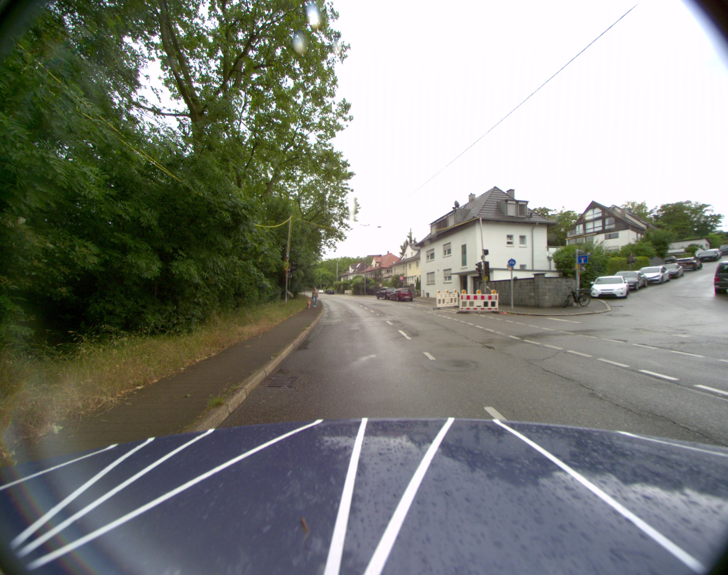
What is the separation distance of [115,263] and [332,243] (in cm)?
2597

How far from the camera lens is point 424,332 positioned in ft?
30.8

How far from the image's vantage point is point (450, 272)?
94.3 feet

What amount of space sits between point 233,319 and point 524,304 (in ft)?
51.3

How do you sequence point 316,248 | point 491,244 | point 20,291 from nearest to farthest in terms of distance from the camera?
1. point 20,291
2. point 491,244
3. point 316,248

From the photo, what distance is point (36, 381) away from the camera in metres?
3.60

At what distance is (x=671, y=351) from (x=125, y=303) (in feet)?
41.5

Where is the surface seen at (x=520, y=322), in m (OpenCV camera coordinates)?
(6.67, 1.39, 11.05)

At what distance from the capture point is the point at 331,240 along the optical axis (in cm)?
2567

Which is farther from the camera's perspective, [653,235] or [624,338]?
[653,235]

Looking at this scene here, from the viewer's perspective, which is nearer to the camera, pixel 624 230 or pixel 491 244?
pixel 491 244

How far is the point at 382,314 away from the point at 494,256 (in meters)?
14.8

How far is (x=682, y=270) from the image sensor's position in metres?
27.4

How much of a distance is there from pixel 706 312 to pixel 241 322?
63.8ft

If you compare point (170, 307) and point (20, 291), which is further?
point (170, 307)

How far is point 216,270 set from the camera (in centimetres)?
579

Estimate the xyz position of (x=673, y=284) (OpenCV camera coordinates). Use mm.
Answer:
(26736, -526, 22155)

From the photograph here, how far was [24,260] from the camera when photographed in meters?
3.09

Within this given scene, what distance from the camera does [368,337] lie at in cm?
857

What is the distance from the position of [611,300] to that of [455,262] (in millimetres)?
12968

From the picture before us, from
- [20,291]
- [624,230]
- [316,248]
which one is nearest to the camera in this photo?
[20,291]

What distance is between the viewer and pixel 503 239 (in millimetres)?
24366

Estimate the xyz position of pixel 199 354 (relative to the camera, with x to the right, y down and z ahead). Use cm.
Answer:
(-343, 132, 528)
